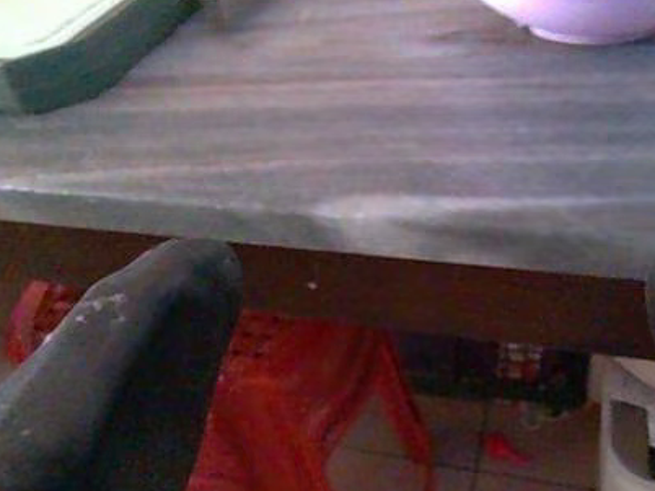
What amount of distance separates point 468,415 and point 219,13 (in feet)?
2.391

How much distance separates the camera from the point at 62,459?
0.060 m

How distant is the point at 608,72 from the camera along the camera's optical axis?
0.725 feet

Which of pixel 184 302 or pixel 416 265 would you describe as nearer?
pixel 184 302

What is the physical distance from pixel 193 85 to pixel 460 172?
0.124m

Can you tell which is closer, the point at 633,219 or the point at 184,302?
the point at 184,302

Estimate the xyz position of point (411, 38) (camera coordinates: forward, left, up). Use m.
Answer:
(0.269, -0.035, 0.085)

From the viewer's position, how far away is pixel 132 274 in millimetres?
82

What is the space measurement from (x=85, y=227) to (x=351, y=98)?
9.8cm

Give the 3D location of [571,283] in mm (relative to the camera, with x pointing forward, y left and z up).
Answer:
(173, -66, -10)

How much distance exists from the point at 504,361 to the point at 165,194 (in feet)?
2.628

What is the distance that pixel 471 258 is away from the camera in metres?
0.179

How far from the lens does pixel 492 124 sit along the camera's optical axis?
0.679 feet

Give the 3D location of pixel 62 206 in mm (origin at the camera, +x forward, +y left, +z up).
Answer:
(221, 83, 12)

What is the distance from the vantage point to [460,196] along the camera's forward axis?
0.180m

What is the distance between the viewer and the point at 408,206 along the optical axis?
18.1 cm

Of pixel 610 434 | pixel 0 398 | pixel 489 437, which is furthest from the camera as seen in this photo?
pixel 489 437

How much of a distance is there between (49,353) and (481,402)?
2.950ft

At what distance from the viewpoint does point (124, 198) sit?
0.211 metres

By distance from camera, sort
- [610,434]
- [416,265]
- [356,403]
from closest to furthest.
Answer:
[416,265] < [356,403] < [610,434]

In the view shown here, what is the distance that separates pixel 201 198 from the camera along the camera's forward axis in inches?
7.95

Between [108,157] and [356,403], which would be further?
[356,403]

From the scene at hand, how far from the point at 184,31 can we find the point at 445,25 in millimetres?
120
